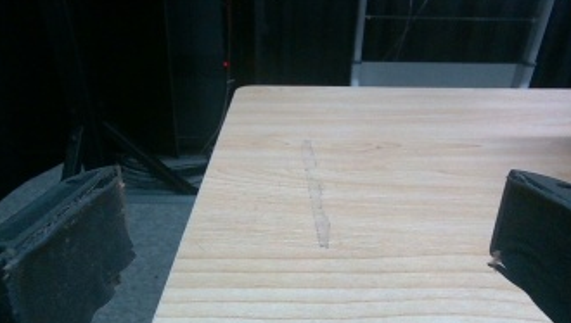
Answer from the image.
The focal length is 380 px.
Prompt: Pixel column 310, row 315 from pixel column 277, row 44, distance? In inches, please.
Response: 48.7 inches

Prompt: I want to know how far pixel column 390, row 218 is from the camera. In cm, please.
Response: 23.0 centimetres

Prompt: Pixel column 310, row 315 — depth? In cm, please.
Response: 16.5 centimetres

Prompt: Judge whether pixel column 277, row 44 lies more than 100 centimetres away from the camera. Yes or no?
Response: yes

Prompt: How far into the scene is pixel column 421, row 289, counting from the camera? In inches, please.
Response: 7.1 inches

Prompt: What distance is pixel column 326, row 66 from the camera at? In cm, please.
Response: 136.7 centimetres

